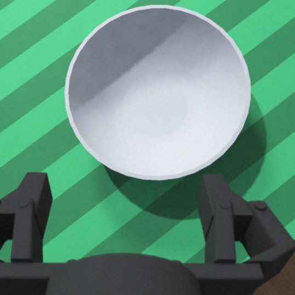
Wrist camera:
### How far into the scene is the bowl @ 157,92, counting from the camera (m)? No need to be exact. Answer in a sentence.
Seen from the camera, the bowl @ 157,92 lies at a depth of 0.28 m.

### the depth at the surface at 122,133 (m)? No need to be exact. Answer in a sentence.
The surface at 122,133 lies at roughly 0.27 m from the camera.

### distance from camera to the surface at 25,16 (m)? No need to be exact. Answer in a sentence.
The z-distance from the camera to the surface at 25,16 is 0.30 m.

### Checking: how far is the surface at 154,69 from my camera right now (m)? No need to be exact. Answer in a sentence.
From where the picture was taken, the surface at 154,69 is about 0.28 m away.

### What's the distance from my viewpoint to the surface at 100,95 (m)? No need to be exact. Answer in a sentence.
The distance from the camera to the surface at 100,95 is 0.27 m.

